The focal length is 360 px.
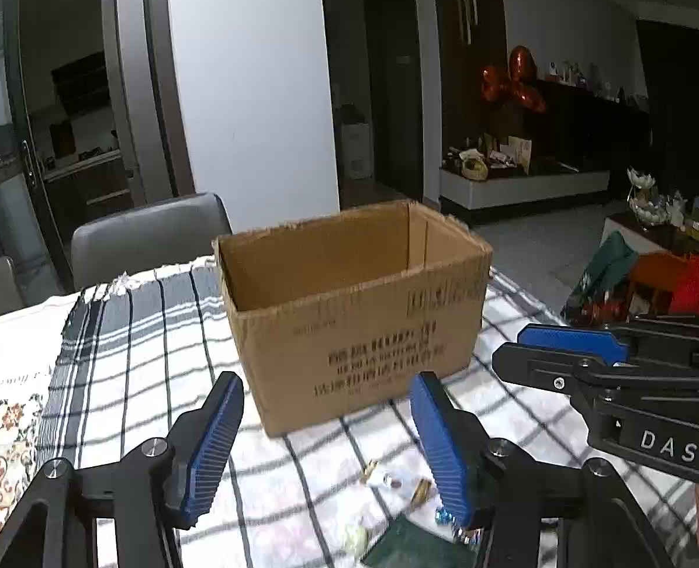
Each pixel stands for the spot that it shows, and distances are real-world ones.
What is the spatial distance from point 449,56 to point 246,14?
1.630 m

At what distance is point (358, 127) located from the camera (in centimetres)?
333.3

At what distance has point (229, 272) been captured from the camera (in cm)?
36.6

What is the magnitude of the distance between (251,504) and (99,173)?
3369 millimetres

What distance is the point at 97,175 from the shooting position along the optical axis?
2.557 meters

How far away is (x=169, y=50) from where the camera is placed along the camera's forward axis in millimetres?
979

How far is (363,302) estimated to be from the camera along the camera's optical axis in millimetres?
268

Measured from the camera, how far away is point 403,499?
25.7 cm

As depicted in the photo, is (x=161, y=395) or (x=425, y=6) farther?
(x=425, y=6)

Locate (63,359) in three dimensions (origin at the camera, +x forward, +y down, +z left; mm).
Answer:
(407, 113, 427)

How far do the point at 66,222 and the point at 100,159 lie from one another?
0.722 metres

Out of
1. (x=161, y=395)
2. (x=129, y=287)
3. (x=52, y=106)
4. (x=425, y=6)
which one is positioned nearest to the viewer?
(x=161, y=395)

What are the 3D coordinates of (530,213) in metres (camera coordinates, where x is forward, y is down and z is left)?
(2.694, -0.585, -1.521)

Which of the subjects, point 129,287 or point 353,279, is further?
point 129,287

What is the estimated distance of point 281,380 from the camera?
276 millimetres

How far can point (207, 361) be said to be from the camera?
411 millimetres

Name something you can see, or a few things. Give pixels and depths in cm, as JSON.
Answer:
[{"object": "pale candy", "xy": [355, 536], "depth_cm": 23.0}, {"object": "dark green packet", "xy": [416, 556], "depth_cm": 20.5}]

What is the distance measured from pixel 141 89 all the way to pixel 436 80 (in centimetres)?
197.1
